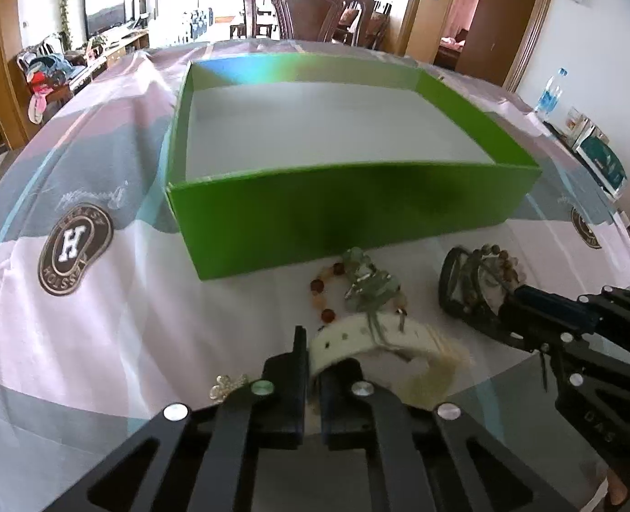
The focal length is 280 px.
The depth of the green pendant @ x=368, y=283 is 6.0 in.
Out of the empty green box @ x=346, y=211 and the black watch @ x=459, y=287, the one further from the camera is the black watch.
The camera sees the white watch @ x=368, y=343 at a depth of 3.6 in.
